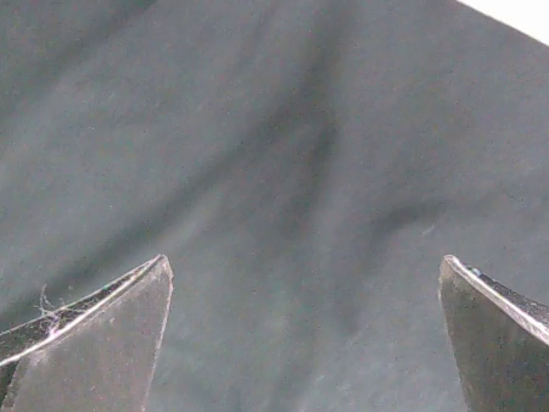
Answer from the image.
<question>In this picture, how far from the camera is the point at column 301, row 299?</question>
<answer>Looking through the camera, the point at column 301, row 299 is about 21.1 cm away.</answer>
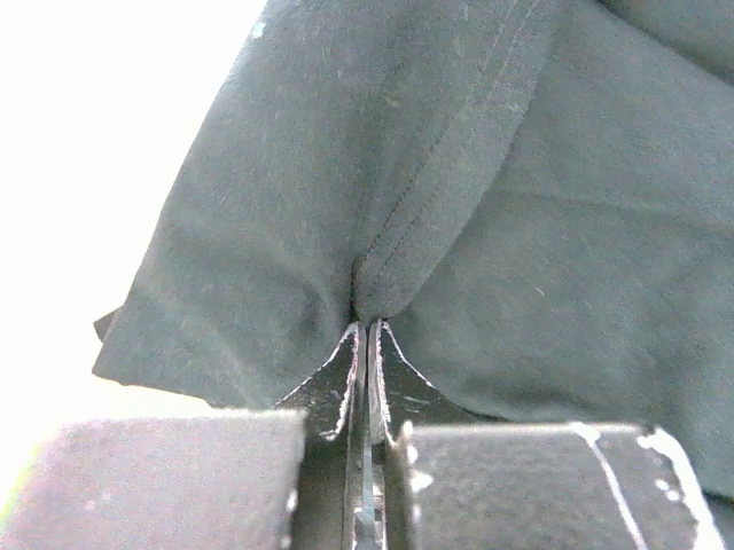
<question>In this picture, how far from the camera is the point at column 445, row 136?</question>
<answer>Looking through the camera, the point at column 445, row 136 is about 13.3 cm away.</answer>
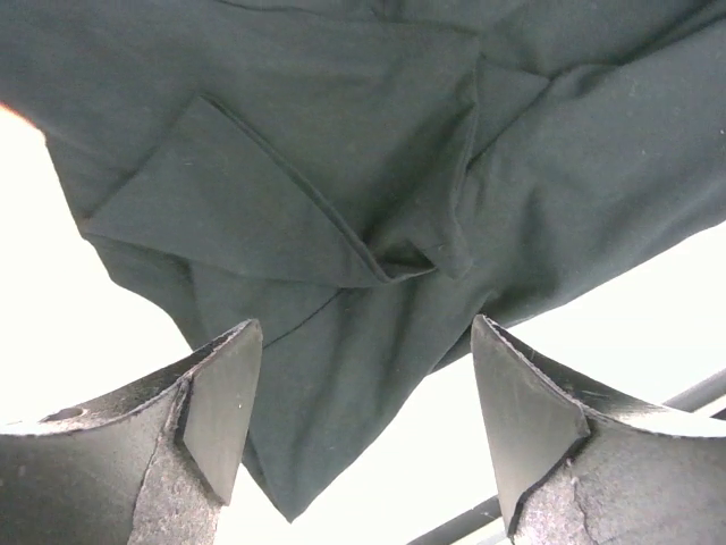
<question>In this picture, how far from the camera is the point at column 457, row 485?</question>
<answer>Looking through the camera, the point at column 457, row 485 is about 29.9 cm away.</answer>
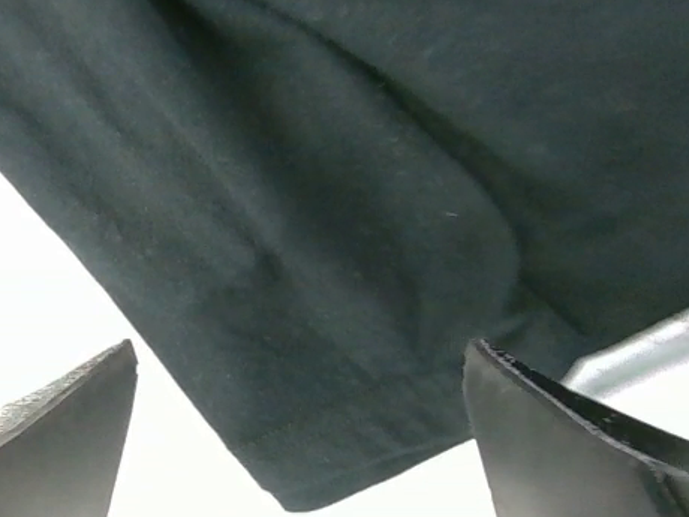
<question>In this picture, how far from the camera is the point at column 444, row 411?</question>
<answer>Looking through the camera, the point at column 444, row 411 is about 18.2 cm away.</answer>
